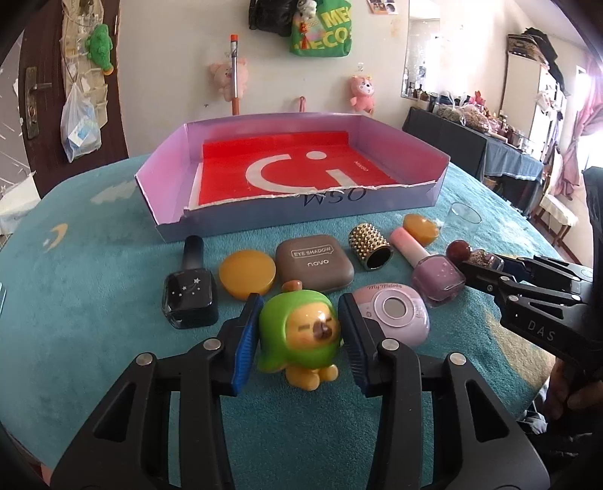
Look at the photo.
**Which of the pink round case seen at 392,313 and the brown eye shadow case seen at 314,264 is the camera farther from?**
The brown eye shadow case

**How far off is the dark nail polish bottle seen at 190,294 from whoever took this picture?**
12.5 cm

**Which one is closer to the lens, the lilac cardboard tray seen at 430,196 or the studded gold cap seen at 369,247, in this image?**
The studded gold cap

**How much distance separates the camera from the purple nail polish bottle seen at 437,279?**
14.2 cm

